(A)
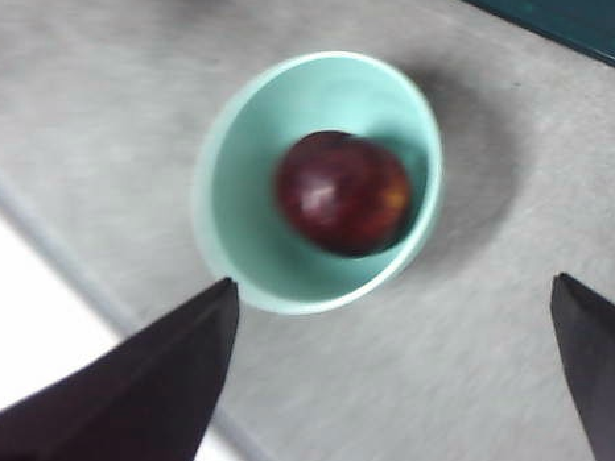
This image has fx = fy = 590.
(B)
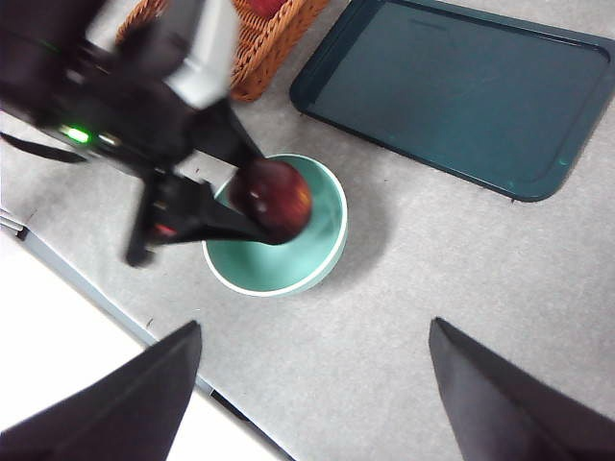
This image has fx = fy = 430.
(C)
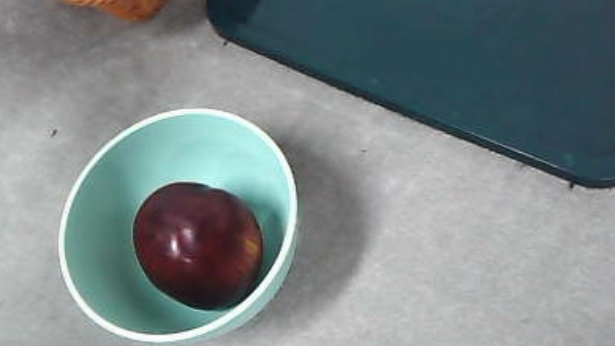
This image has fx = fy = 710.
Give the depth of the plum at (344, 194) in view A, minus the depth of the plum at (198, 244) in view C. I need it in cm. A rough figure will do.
-7 cm

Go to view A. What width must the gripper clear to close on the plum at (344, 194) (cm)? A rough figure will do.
~7 cm

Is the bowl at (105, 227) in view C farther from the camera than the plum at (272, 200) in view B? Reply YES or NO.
YES

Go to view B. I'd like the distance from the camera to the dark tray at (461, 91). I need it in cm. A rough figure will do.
~39 cm

